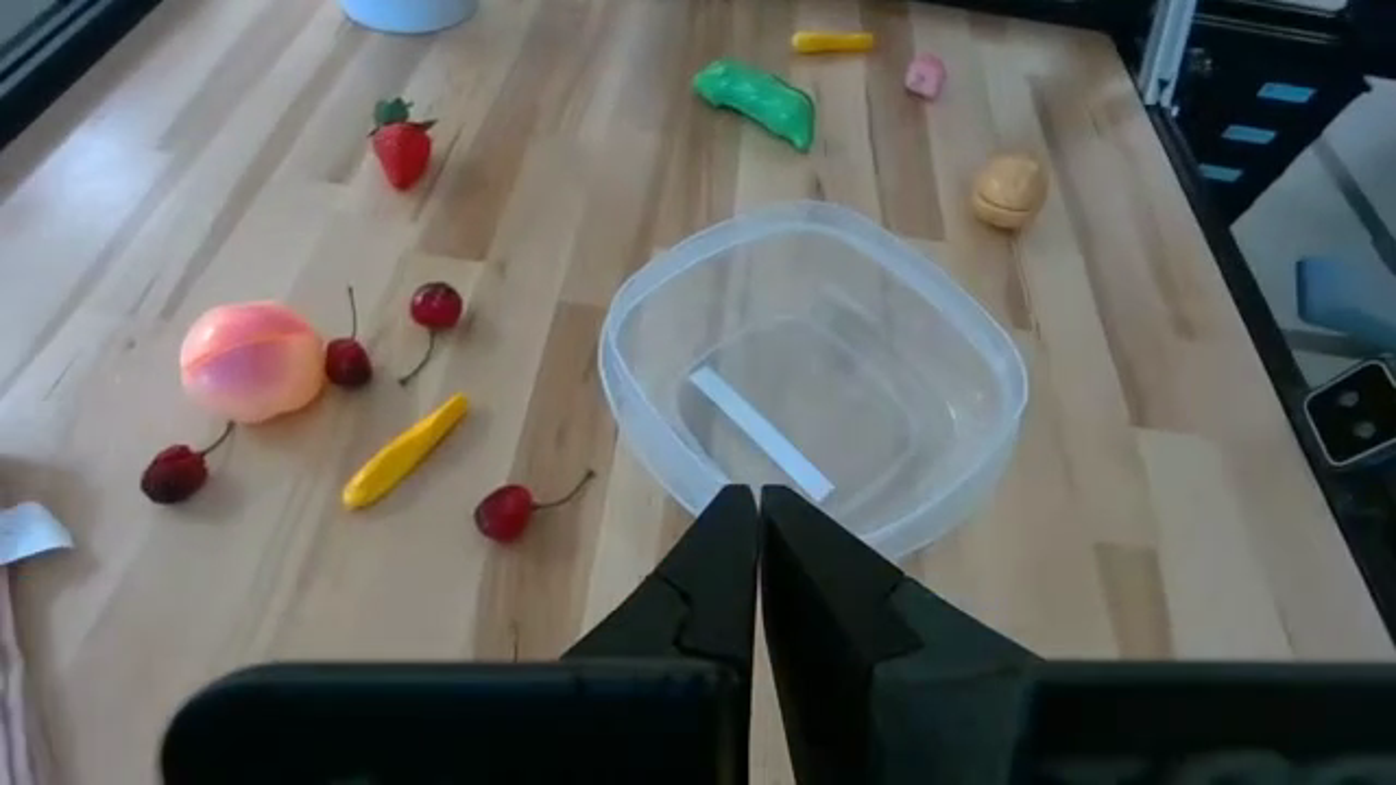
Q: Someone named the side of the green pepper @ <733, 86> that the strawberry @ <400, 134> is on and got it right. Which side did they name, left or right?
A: left
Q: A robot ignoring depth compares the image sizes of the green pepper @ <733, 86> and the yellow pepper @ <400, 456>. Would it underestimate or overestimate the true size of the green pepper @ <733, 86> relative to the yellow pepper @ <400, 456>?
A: underestimate
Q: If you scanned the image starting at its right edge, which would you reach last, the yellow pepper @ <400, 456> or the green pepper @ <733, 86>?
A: the yellow pepper
